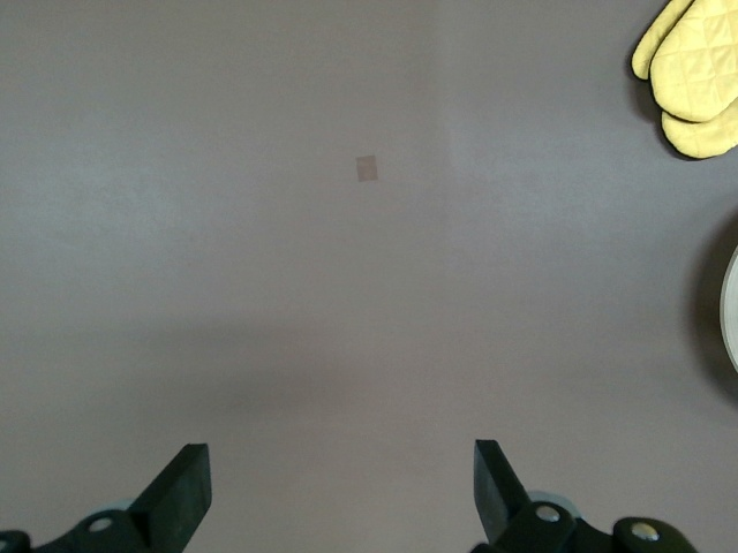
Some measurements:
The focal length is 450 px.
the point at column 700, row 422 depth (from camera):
0.55m
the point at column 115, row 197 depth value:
0.55m
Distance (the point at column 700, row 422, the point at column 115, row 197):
0.78m
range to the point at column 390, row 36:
0.53m
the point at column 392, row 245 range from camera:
0.55m
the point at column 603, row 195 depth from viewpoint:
0.53m
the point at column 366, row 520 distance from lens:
0.58m
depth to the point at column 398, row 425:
0.56m
